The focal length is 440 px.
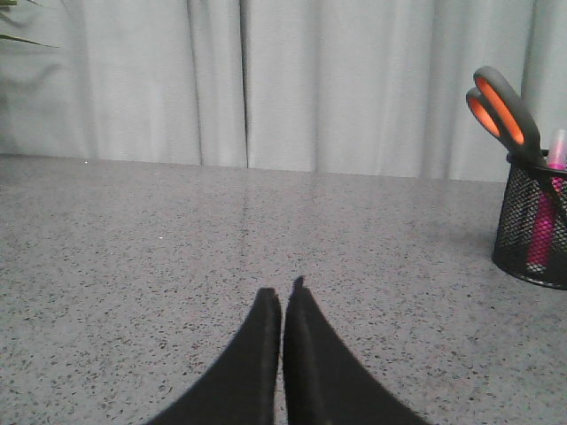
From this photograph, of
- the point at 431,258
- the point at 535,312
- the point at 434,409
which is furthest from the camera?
the point at 431,258

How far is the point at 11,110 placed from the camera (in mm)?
662

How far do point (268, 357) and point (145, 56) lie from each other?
0.629 metres

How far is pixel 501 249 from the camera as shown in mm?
385

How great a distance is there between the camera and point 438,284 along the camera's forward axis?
1.158ft

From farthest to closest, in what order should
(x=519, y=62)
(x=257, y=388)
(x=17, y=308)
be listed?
(x=519, y=62) > (x=17, y=308) > (x=257, y=388)

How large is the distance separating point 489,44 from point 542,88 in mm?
112

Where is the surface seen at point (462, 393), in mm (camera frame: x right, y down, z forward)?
(97, 109, 241)

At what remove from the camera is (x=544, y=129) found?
64.0 centimetres

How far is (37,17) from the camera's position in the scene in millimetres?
614

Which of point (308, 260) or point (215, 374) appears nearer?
point (215, 374)

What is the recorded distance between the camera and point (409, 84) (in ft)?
2.010

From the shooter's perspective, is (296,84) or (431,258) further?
(296,84)

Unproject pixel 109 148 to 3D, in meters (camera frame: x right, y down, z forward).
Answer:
(-0.273, -0.073, 0.686)

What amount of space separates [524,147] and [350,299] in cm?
17.7

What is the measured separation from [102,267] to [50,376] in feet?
0.413

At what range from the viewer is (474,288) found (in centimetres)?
35.0

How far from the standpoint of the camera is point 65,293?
1.056 feet

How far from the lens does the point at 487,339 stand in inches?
11.32

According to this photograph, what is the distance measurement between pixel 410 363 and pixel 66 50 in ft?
2.024

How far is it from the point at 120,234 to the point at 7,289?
0.375ft

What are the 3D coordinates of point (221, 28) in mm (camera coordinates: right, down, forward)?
(-86, -229, 604)
